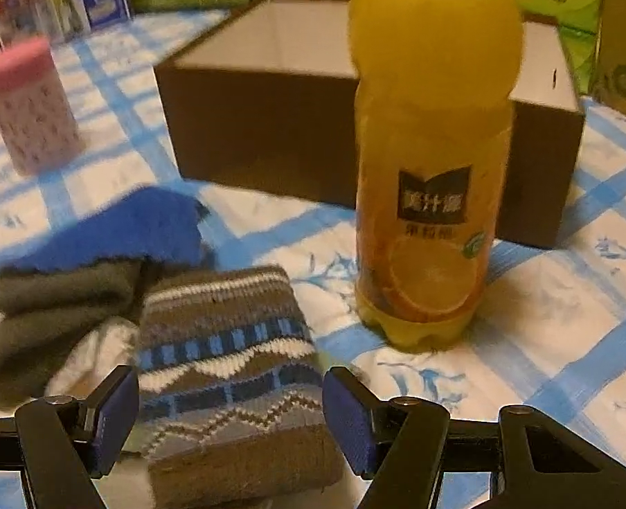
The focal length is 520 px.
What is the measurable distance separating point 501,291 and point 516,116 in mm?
121

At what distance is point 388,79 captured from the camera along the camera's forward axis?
0.229m

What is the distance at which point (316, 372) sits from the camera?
0.249m

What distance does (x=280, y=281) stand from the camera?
11.72 inches

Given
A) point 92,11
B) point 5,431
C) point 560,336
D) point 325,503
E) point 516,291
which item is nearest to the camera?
point 5,431

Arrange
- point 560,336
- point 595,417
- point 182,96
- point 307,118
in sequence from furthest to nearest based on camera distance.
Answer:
1. point 182,96
2. point 307,118
3. point 560,336
4. point 595,417

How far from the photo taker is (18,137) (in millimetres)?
474

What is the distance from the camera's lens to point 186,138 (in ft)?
1.442

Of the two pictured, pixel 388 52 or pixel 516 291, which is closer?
pixel 388 52

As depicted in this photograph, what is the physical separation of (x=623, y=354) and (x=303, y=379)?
226mm

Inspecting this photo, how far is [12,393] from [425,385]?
256mm

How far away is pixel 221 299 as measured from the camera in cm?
28.1

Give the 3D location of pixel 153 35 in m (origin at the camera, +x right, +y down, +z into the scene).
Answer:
(-0.278, -0.398, 0.844)

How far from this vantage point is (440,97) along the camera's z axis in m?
0.222

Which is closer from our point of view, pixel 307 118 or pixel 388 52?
pixel 388 52

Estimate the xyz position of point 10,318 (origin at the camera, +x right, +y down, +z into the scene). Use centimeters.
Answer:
(-19.0, 4.2, 28.6)

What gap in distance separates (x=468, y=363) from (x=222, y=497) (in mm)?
175

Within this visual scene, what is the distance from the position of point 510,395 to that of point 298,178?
0.788ft

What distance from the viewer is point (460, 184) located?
0.805 feet

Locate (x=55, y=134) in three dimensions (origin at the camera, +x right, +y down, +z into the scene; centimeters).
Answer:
(-27.2, -13.0, 49.4)

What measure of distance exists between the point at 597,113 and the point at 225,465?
565 millimetres

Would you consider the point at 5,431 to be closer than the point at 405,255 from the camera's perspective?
Yes

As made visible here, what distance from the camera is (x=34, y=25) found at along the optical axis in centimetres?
82.1
